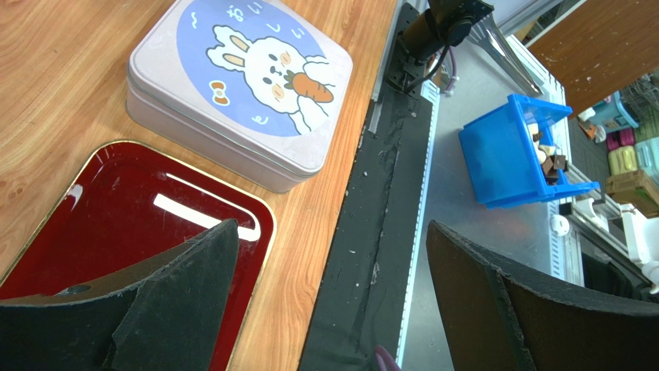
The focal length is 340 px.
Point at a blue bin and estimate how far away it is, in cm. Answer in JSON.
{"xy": [514, 158], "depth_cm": 49.0}
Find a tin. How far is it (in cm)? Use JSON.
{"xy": [240, 77], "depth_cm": 30.2}
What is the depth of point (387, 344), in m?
0.381
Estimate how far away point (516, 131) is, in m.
0.484
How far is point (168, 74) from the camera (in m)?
0.266
